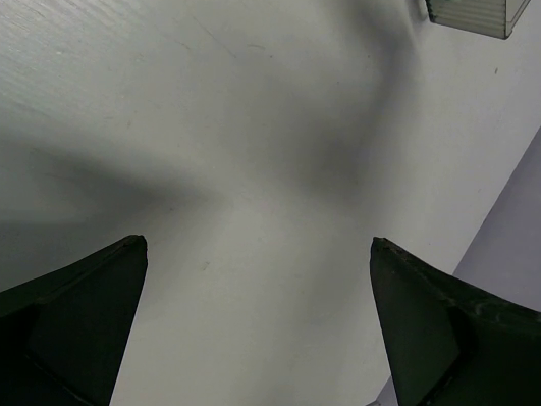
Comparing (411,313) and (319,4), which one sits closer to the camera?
(411,313)

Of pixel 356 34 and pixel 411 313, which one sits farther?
pixel 356 34

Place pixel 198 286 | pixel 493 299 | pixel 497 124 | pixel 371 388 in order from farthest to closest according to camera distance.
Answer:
1. pixel 371 388
2. pixel 497 124
3. pixel 198 286
4. pixel 493 299

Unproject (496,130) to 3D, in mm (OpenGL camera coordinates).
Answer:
(295, 95, -517)

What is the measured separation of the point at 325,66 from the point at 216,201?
0.09 m

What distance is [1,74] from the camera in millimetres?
115

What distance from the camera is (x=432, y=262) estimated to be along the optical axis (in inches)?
23.10

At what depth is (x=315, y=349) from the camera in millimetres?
400

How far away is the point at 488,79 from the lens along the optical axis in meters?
0.41

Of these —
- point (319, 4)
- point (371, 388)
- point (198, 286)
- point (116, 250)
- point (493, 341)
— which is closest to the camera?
point (493, 341)

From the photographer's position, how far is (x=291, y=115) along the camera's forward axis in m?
0.21

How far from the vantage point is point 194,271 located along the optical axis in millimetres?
215

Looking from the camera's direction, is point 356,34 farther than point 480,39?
No

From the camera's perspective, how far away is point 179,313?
22.2cm

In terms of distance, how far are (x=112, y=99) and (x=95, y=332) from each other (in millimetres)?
80

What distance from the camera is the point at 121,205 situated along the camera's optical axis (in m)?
0.16

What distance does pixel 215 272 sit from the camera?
0.750ft

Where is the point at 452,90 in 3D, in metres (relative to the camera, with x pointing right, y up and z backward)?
(0.163, 0.101, -0.355)

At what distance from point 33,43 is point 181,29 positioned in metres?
0.05

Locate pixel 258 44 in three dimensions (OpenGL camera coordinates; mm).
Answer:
(-5, 70, -177)

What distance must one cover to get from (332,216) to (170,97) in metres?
0.17

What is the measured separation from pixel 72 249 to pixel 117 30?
8.4cm

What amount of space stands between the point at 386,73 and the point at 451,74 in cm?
11.1
